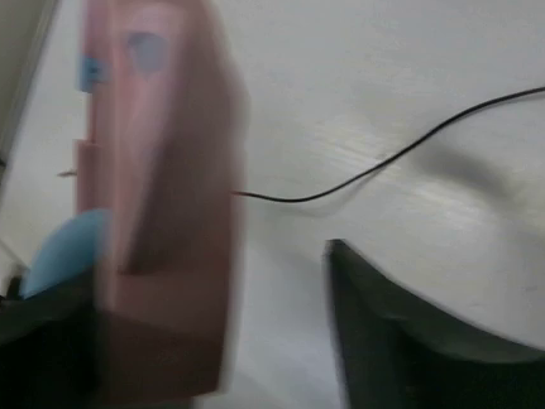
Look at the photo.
### Estimate depth: the spot at (253, 56). A rough figure will do.
Roughly 40 centimeters

### Distance of the spot at (224, 38) from the lens? A rough figure will do.
Roughly 43 centimeters

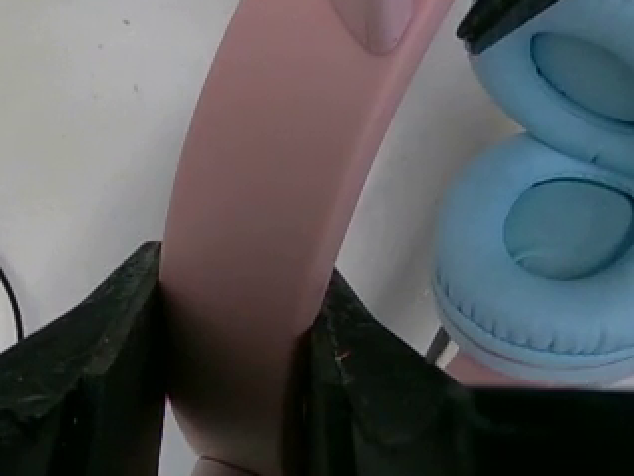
### Estimate depth: the spot at (148, 56). A rough figure will do.
Roughly 36 centimeters

### Distance of the spot at (595, 136) from the lens? A rough figure will do.
Roughly 22 centimeters

